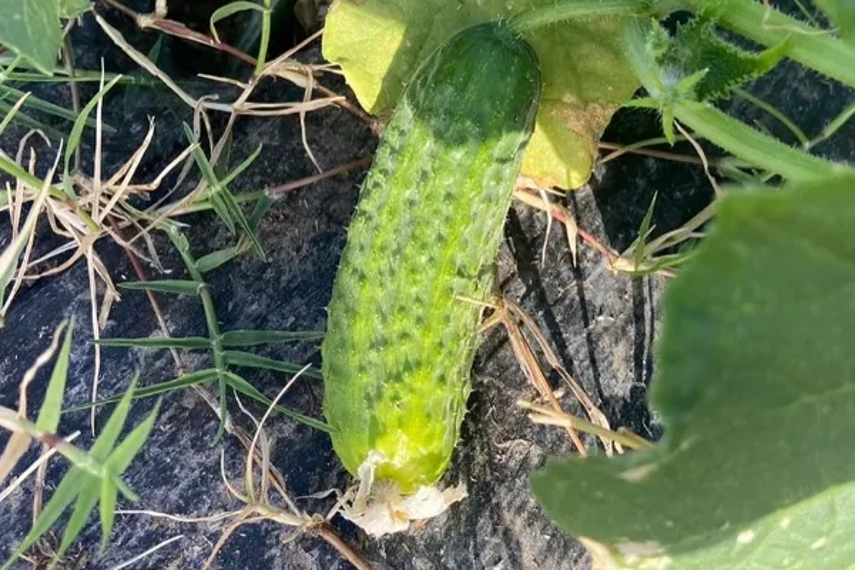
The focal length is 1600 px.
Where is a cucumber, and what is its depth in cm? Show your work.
Pixel: (425, 258)
Endpoints: (374, 476), (485, 27)
Apparent span = √((485 - 374)² + (476 - 27)²) = 463 px
True span ≈ 12.9 cm
Distance from the camera = focal length × true span / apparent span = 1600 × 12.9 / 463 = 44.6 cm
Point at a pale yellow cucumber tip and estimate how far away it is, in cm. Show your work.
Pixel: (392, 503)
Endpoints: (344, 500), (465, 498)
Apparent span = √((465 - 344)² + (500 - 498)²) = 121 px
True span ≈ 3.5 cm
Distance from the camera = focal length × true span / apparent span = 1600 × 3.5 / 121 = 46.3 cm
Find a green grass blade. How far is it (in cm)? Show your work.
Pixel: (154, 388)
Endpoints: (64, 411), (217, 372)
Apparent span = √((217 - 64)² + (411 - 372)²) = 158 px
True span ≈ 4.5 cm
Distance from the camera = focal length × true span / apparent span = 1600 × 4.5 / 158 = 45.6 cm
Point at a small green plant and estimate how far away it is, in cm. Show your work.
Pixel: (215, 337)
Endpoints: (170, 228), (324, 431)
Apparent span = √((324 - 170)² + (431 - 228)²) = 255 px
True span ≈ 7.5 cm
Distance from the camera = focal length × true span / apparent span = 1600 × 7.5 / 255 = 47.1 cm
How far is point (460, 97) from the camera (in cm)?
43.8
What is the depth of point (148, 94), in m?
0.511
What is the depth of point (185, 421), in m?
0.485
